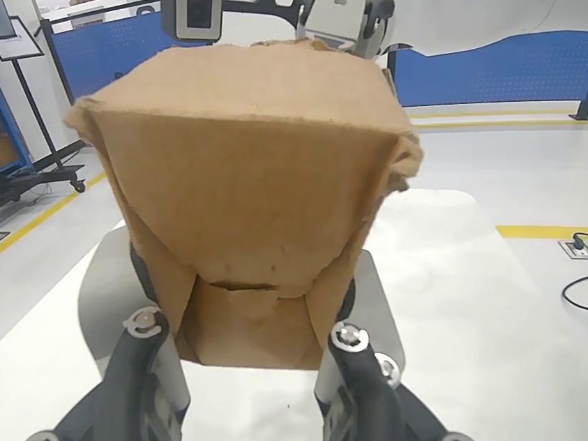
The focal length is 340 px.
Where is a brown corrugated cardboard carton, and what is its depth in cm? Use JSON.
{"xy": [252, 168], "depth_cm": 7.7}
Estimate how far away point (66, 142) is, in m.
3.187
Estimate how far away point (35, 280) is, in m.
1.543
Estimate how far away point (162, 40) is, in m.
2.704
